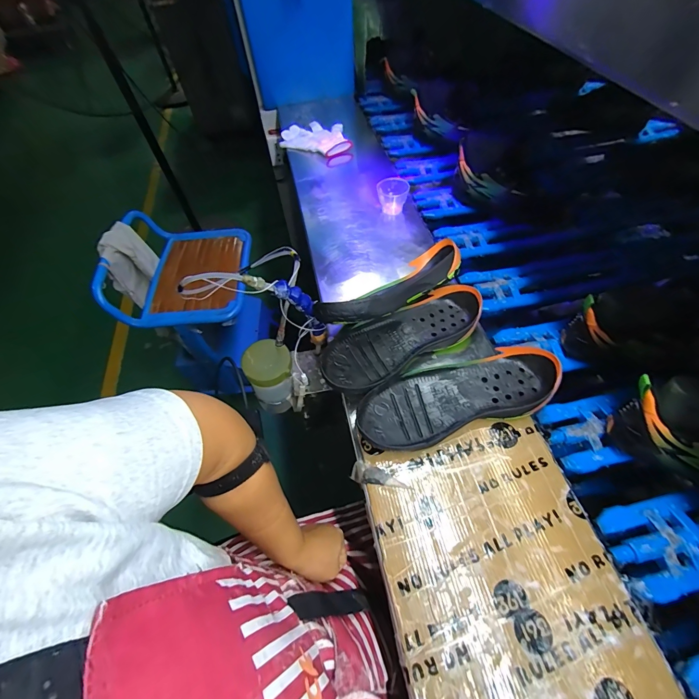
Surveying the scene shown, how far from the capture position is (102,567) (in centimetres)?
15.9

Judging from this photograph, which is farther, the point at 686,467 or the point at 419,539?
the point at 686,467

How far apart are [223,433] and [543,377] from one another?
1.297 feet

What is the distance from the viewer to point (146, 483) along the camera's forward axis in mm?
213

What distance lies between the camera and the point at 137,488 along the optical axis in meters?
0.20

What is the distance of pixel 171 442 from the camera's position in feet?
0.82

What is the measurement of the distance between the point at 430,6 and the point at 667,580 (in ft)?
4.39

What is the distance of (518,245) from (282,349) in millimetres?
538

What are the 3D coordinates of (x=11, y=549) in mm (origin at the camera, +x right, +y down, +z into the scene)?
(-129, 76, 130)

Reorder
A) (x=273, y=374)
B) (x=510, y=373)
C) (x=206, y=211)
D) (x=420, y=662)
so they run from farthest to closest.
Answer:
(x=206, y=211) → (x=273, y=374) → (x=510, y=373) → (x=420, y=662)

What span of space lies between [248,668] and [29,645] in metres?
0.11

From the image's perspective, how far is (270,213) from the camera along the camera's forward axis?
227.2 centimetres

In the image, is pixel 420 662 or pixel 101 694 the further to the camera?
pixel 420 662

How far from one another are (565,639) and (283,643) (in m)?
0.28

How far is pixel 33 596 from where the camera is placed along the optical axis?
133mm

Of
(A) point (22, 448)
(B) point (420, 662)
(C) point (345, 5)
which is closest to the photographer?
(A) point (22, 448)

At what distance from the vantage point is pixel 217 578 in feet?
0.74

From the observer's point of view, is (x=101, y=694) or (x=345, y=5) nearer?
(x=101, y=694)

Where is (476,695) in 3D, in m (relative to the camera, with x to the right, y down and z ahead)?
(0.115, 0.313, 0.309)

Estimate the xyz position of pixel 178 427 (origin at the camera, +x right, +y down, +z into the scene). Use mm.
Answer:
(-132, 60, 263)

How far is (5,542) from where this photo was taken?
0.13 meters

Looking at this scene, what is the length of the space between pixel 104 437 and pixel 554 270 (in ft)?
2.48

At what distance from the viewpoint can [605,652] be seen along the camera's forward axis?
0.32 m
